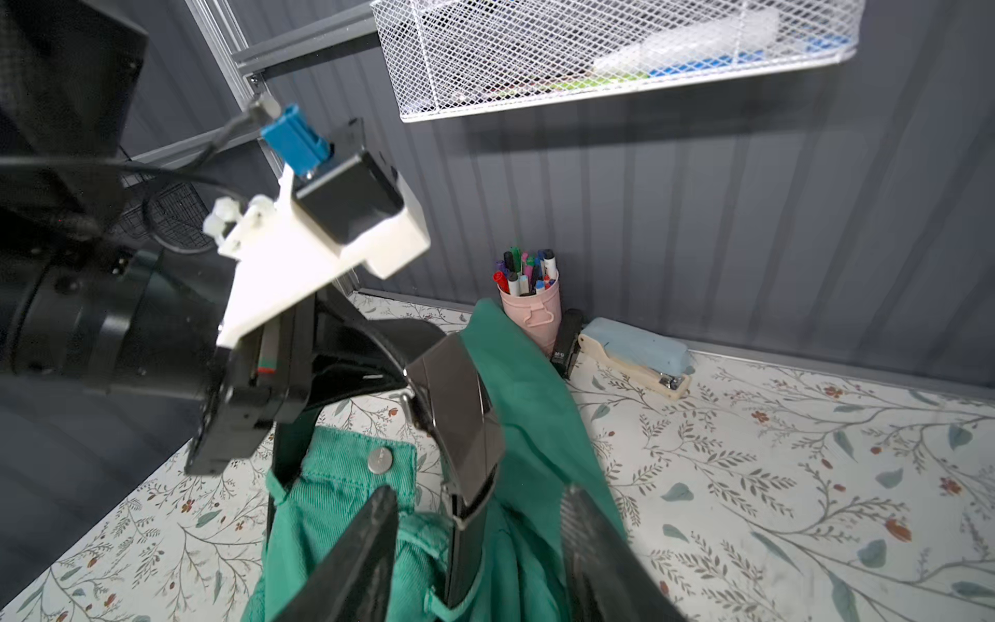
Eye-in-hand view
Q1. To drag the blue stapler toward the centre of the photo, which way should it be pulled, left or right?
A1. left

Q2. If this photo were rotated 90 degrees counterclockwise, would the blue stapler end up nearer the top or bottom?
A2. top

